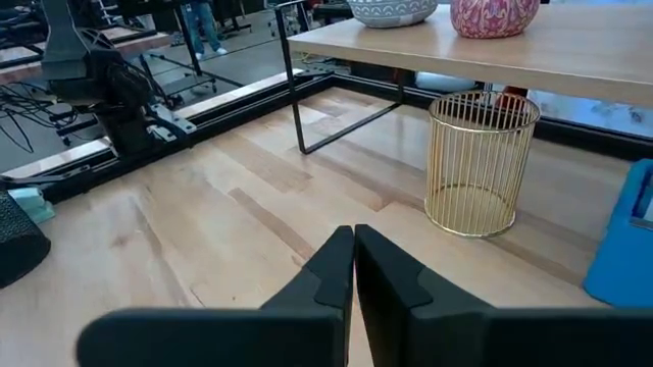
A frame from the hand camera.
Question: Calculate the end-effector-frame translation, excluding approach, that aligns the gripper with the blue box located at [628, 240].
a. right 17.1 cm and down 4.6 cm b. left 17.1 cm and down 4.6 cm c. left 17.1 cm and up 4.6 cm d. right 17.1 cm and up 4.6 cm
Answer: a

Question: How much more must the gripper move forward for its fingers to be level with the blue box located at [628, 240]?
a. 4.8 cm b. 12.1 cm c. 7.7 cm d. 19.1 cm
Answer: c

